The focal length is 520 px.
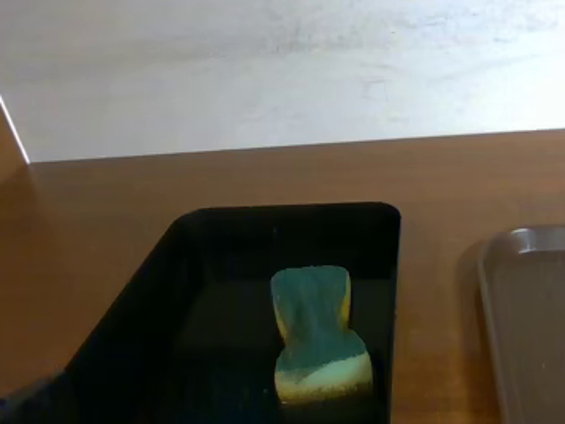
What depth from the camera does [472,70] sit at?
556mm

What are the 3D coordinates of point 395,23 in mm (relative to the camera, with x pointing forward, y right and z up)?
(552, 124, 206)

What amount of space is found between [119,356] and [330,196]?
0.257 m

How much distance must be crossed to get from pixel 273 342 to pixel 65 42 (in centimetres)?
50.8

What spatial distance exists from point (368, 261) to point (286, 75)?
11.56 inches

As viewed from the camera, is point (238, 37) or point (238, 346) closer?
point (238, 346)

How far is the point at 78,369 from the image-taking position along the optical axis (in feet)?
1.022

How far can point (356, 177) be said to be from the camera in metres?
0.551

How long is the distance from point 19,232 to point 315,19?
39.7cm

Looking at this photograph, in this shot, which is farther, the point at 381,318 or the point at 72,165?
the point at 72,165

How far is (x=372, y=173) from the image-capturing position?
0.548 metres

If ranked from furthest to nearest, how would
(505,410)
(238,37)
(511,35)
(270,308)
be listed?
(238,37), (511,35), (270,308), (505,410)

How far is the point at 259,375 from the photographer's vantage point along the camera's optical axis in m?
0.334

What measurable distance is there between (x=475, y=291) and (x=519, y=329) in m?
0.047

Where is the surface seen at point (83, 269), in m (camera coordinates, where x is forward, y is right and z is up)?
(0.494, -0.182, -0.053)

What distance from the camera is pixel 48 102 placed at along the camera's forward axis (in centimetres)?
72.3

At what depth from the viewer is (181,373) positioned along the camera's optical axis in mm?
349

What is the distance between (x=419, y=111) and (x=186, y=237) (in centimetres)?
31.7

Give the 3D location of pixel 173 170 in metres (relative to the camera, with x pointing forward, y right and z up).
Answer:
(0.660, -0.133, 0.051)

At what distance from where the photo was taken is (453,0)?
0.525m

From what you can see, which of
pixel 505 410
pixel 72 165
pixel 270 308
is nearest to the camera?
pixel 505 410

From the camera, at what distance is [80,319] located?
42.5 centimetres

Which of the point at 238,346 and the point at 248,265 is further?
the point at 248,265
